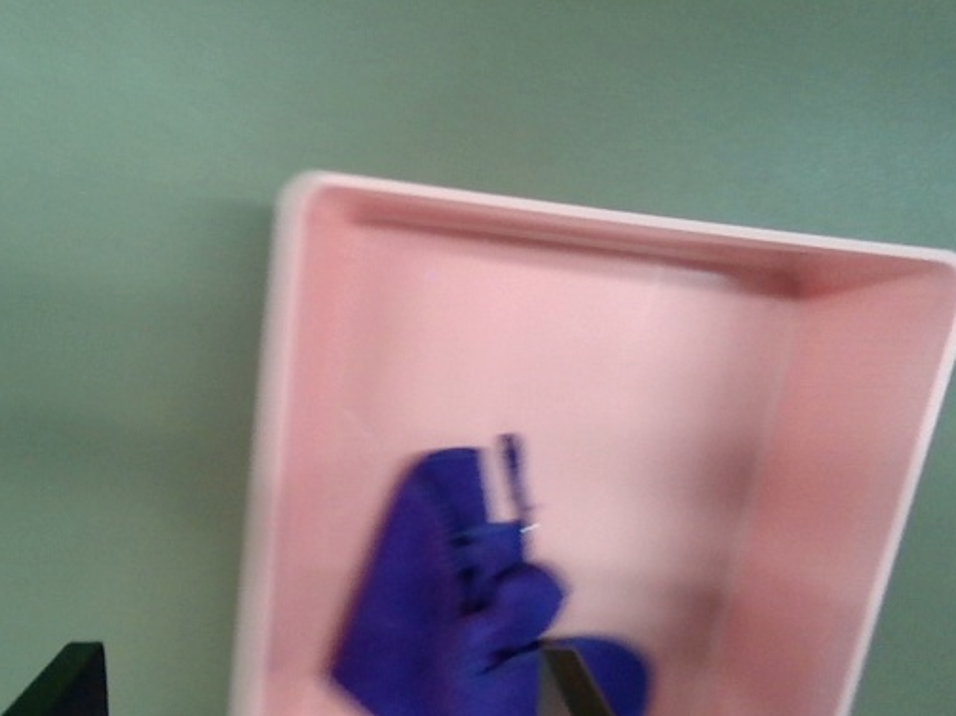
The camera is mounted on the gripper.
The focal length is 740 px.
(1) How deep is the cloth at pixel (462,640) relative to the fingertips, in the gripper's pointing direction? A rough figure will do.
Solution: About 0.17 m
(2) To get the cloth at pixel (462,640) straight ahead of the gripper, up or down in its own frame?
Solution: Down
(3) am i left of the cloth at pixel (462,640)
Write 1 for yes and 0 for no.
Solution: 1
